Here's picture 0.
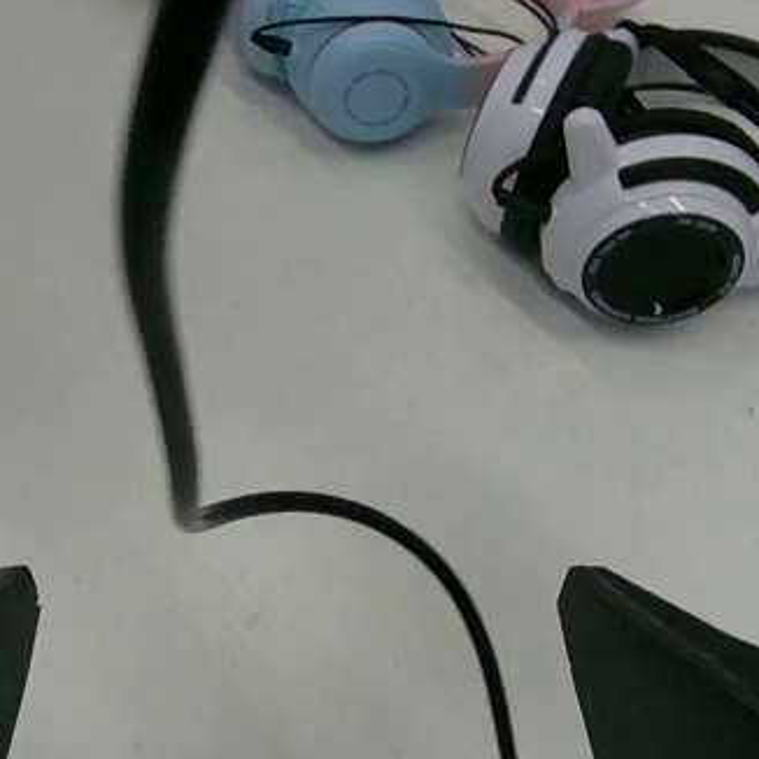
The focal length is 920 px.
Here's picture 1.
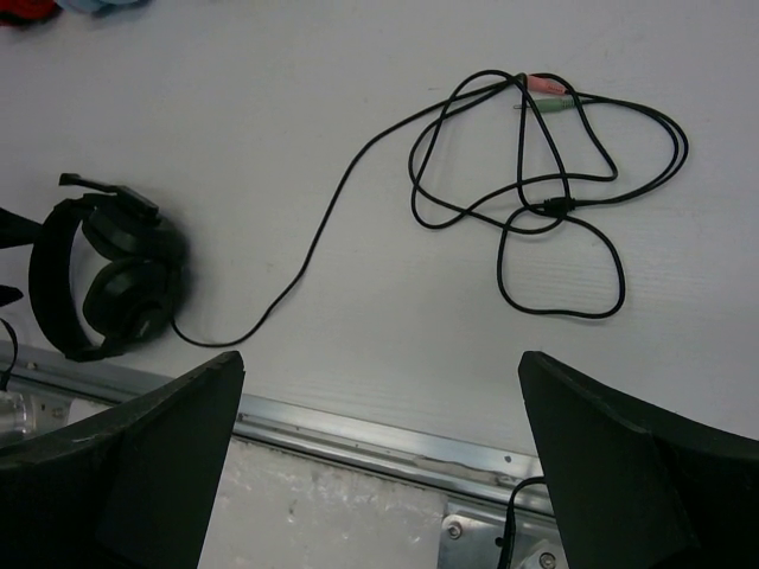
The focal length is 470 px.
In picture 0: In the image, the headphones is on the right.
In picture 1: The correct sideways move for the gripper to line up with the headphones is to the left.
